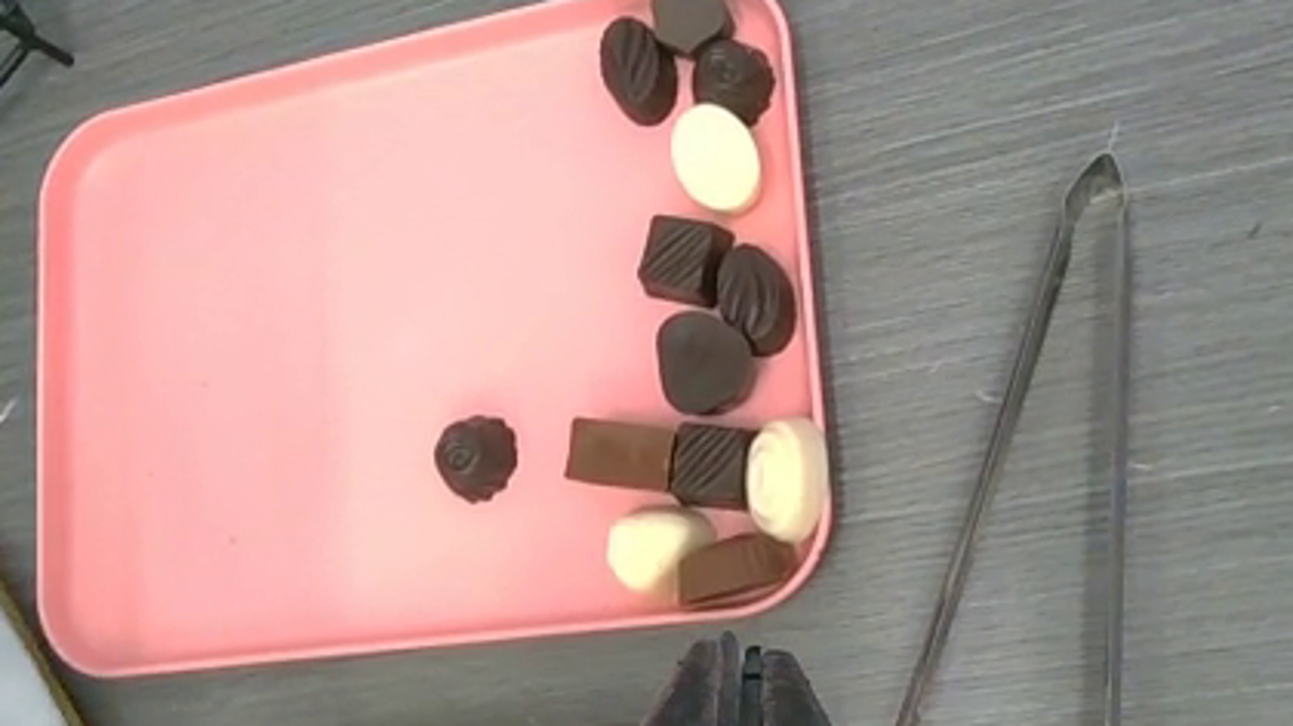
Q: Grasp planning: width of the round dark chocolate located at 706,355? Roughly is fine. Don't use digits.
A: three centimetres
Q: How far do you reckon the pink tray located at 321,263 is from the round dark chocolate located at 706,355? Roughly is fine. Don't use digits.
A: sixteen centimetres
